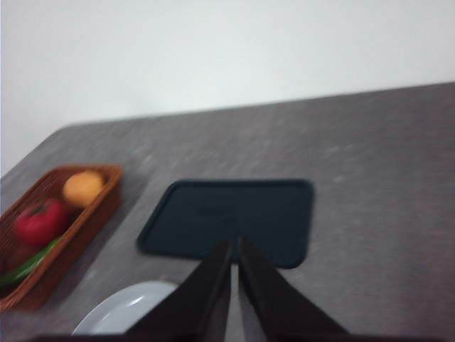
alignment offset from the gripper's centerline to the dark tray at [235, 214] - right by 0.4 centimetres / down by 17.4 centimetres
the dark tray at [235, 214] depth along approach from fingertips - 34.0 centimetres
